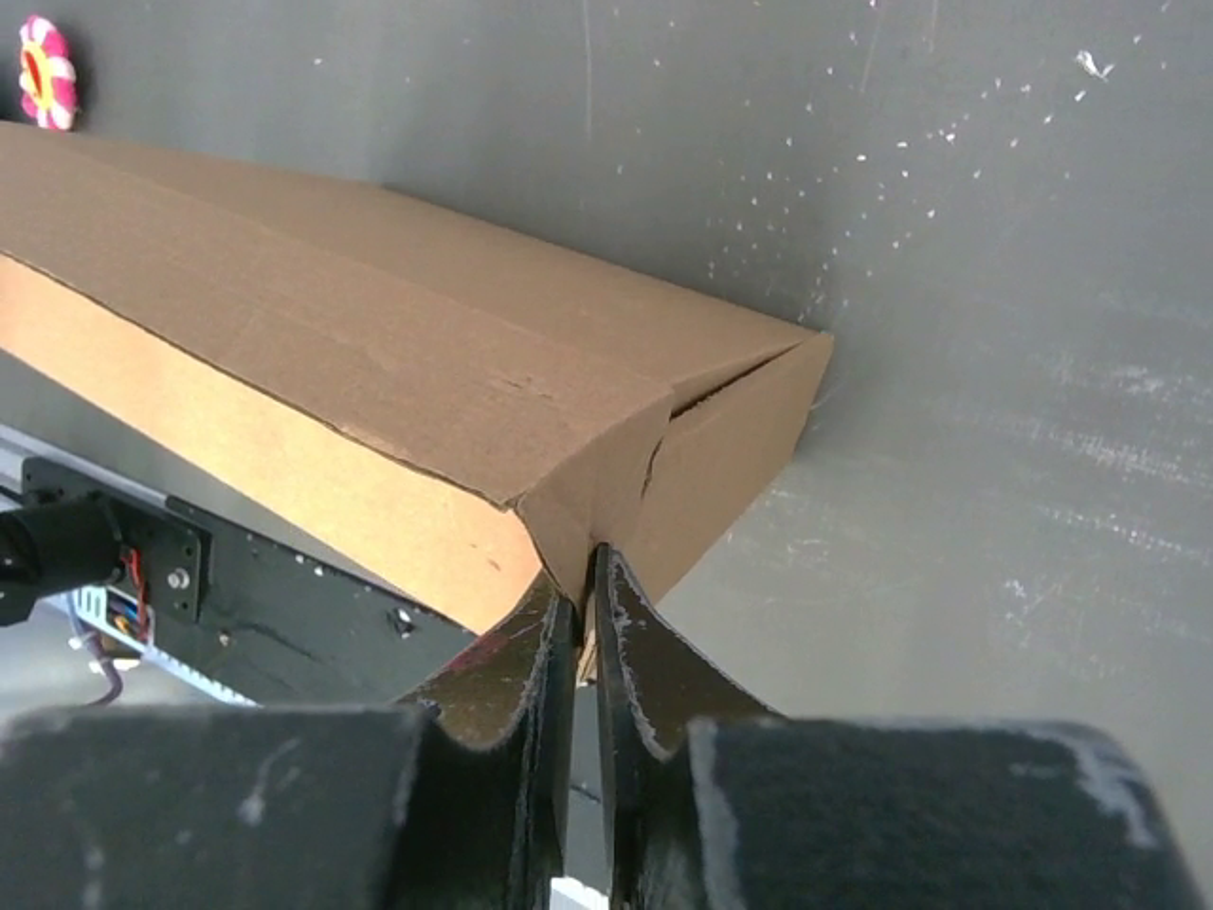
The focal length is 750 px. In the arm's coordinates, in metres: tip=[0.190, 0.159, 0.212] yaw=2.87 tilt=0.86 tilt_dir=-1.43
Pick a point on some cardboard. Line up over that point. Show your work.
Cardboard: at (457, 397)
Where the gripper would land: (661, 525)
Offset right in the image ≈ -0.028 m
Offset up in the image ≈ 0.032 m
Image right, in the arm's axes = (cos(yaw), sin(yaw)) = (cos(2.87), sin(2.87)) = (-0.963, 0.268)
Image up, in the arm's axes = (-sin(yaw), cos(yaw)) = (-0.268, -0.963)
Move = offset right × image right + offset up × image up = -0.028 × (-0.963, 0.268) + 0.032 × (-0.268, -0.963) = (0.018, -0.038) m
Goal = tip + move = (0.190, 0.159) + (0.018, -0.038) = (0.208, 0.121) m
Distance to move = √(0.018² + (-0.038)²) = 0.042 m
Lined up to begin with (within 0.02 m)? 0.042 ≥ 0.02, so no
